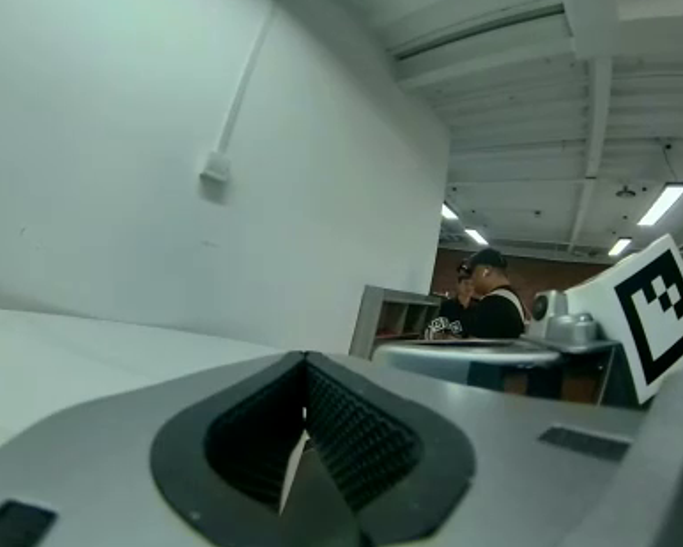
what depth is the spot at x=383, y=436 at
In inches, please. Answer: 2.9 inches.
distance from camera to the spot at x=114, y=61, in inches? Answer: Maybe 17.7 inches.
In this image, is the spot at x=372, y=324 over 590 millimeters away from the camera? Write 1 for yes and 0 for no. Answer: 1
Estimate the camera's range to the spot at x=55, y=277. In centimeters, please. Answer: Roughly 49.9 centimeters from the viewpoint.
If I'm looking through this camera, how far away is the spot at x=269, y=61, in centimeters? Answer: Roughly 82.1 centimeters from the viewpoint.
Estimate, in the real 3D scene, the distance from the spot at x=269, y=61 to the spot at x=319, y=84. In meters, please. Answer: Somewhere around 0.275 meters.
